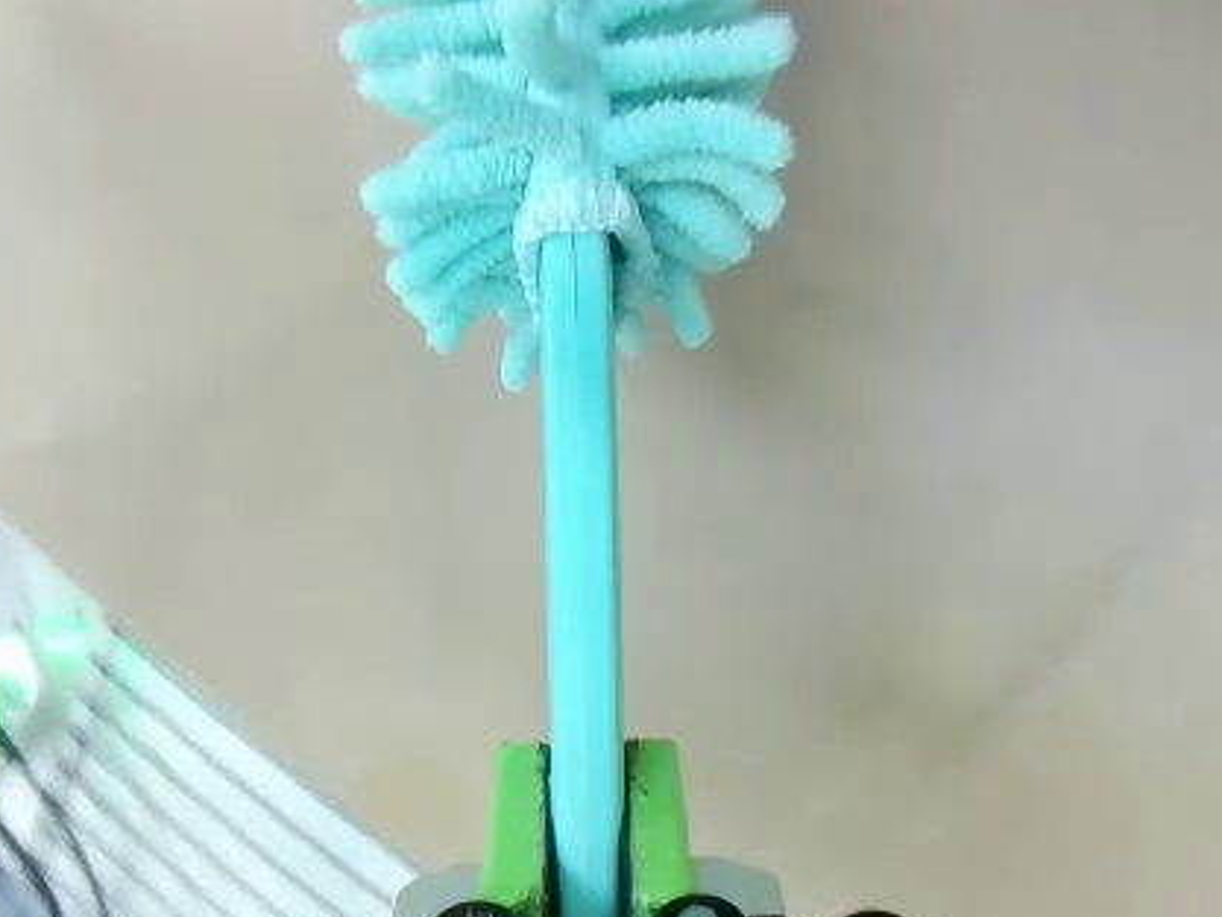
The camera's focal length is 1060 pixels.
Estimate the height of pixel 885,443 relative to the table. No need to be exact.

Approx. 0 cm.

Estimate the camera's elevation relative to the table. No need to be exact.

Approx. 32 cm.

